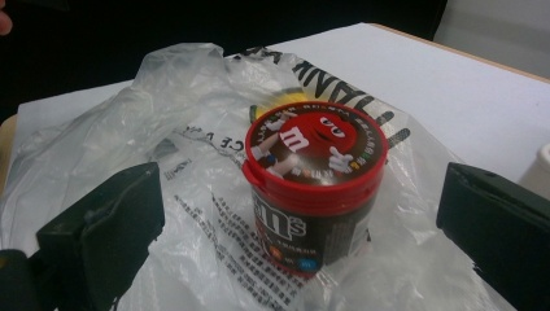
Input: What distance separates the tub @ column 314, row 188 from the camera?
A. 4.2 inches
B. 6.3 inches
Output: A
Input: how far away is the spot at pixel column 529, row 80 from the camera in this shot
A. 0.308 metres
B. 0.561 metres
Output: A
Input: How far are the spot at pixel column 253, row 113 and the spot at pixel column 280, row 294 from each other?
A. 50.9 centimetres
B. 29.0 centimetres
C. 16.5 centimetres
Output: C
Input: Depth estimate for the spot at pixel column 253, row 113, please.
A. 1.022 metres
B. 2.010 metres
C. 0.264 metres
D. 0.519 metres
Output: C
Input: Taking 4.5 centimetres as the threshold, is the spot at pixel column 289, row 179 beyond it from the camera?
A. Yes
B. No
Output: A
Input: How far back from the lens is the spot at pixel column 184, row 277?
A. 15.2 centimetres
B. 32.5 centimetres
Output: A
